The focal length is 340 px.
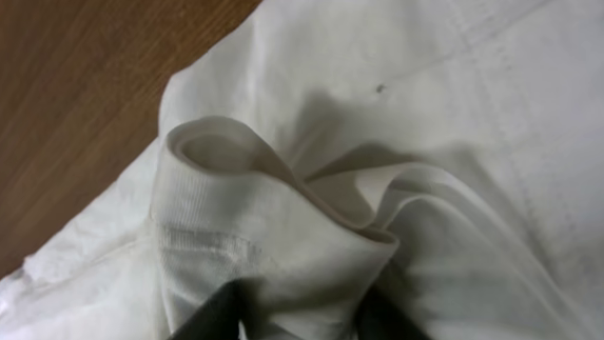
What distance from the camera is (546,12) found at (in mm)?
76

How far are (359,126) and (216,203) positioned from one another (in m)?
0.049

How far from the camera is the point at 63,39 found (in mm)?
201

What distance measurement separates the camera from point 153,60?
0.155 m

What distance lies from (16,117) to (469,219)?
0.986 ft

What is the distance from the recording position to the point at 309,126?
0.364ft

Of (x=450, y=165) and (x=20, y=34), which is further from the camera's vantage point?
(x=20, y=34)

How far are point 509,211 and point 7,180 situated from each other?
12.94 inches

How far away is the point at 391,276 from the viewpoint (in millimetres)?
92

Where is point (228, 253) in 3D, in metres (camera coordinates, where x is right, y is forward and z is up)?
(-0.018, 0.083, -0.020)

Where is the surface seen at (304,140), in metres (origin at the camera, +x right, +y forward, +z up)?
(0.001, 0.112, 0.010)

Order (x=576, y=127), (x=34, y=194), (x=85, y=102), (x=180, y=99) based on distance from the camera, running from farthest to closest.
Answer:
1. (x=34, y=194)
2. (x=85, y=102)
3. (x=180, y=99)
4. (x=576, y=127)

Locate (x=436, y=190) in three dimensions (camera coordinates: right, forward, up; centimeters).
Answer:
(3.4, 8.5, -0.5)

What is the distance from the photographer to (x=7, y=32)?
24.7cm

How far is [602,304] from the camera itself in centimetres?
7.2

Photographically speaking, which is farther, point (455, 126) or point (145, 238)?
point (145, 238)

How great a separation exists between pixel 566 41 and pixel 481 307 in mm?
64

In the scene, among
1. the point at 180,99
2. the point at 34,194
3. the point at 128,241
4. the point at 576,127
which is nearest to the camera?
the point at 576,127

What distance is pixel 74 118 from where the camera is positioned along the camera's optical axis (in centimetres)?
19.8

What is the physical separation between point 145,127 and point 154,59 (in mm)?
31

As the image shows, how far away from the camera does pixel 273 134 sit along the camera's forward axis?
119mm

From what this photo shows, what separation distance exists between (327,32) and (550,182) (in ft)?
0.241

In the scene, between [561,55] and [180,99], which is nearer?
[561,55]
